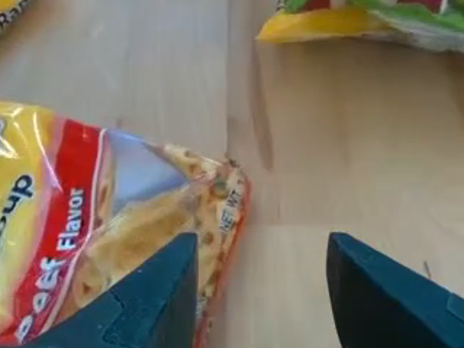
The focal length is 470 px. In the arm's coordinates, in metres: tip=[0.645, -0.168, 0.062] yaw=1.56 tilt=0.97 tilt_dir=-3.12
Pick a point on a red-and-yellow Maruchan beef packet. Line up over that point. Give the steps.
Red-and-yellow Maruchan beef packet: at (25, 251)
Where the gripper would land: (257, 319)
Offset right in the image ≈ -0.074 m
Offset up in the image ≈ 0.018 m
Image right, in the arm's axes = (cos(yaw), sin(yaw)) = (cos(1.56), sin(1.56)) = (0.011, 1.000)
Image up, in the arm's axes = (-sin(yaw), cos(yaw)) = (-1.000, 0.011)
Move = offset right × image right + offset up × image up = -0.074 × (0.011, 1.000) + 0.018 × (-1.000, 0.011) = (-0.019, -0.074) m
Goal = tip + move = (0.645, -0.168) + (-0.019, -0.074) = (0.626, -0.242) m
Length of the move = √((-0.019)² + (-0.074)²) = 0.076 m
Lined up to begin with (within 0.02 m)? 0.076 ≥ 0.02, so no
